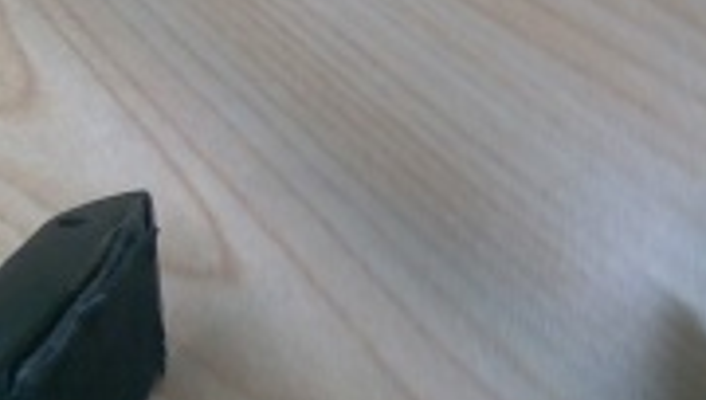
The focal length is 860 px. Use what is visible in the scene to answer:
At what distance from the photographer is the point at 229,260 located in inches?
4.39

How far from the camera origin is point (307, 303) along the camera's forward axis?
0.109 meters

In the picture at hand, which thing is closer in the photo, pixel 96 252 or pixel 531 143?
pixel 96 252

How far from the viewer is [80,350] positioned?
7.0cm

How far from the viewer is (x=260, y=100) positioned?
122mm

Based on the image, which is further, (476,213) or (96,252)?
(476,213)

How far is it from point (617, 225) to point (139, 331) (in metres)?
0.065

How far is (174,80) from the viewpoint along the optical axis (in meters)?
0.124

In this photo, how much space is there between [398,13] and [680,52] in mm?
43

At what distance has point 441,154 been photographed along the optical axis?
0.119 metres

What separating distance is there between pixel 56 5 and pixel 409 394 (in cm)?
7.8

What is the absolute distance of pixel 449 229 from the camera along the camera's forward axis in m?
0.114

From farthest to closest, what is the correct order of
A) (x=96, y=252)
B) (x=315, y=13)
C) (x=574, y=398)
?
(x=315, y=13), (x=574, y=398), (x=96, y=252)

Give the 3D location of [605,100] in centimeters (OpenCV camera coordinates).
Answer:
(3.7, -1.5, 12.2)

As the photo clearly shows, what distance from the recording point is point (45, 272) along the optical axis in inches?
2.91

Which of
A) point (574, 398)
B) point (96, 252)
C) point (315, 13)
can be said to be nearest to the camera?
point (96, 252)

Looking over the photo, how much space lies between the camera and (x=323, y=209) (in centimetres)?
11.5

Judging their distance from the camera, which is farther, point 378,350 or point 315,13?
point 315,13

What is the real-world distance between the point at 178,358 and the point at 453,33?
61mm

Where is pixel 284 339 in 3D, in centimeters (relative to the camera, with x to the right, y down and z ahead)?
(-0.8, 1.7, 10.7)

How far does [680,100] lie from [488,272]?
4.0cm

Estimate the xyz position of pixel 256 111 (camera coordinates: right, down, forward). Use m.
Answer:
(-0.013, -0.013, 0.121)
